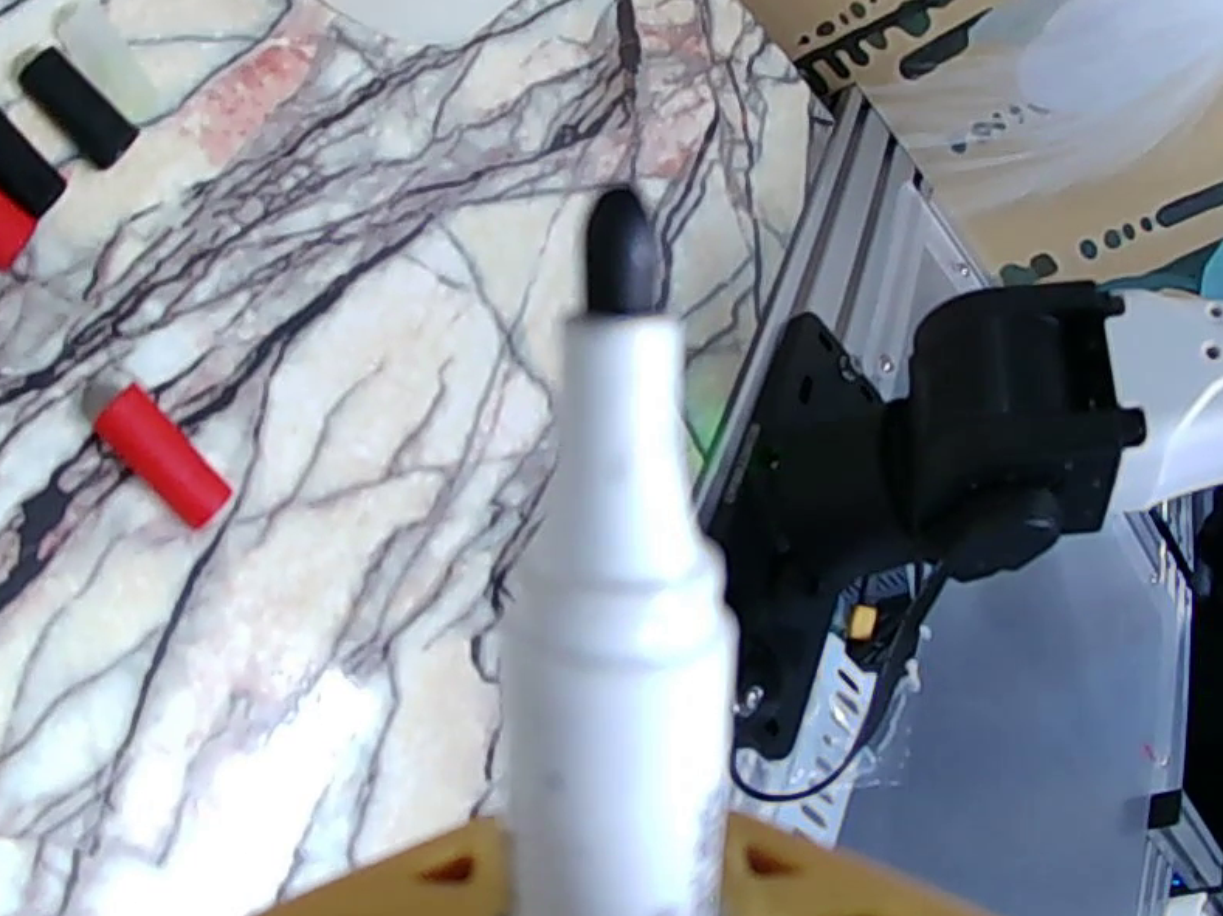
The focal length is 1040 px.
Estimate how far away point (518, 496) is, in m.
0.324
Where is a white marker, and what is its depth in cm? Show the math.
Pixel: (620, 633)
Edge pixels: (501, 677), (732, 677)
Span in the image = 732 - 501 = 231 px
True span: about 1.3 cm
Distance = focal length * true span / span in the image = 1040 * 1.3 / 231 = 5.9 cm
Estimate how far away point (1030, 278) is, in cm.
66.3
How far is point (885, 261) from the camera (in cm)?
55.9
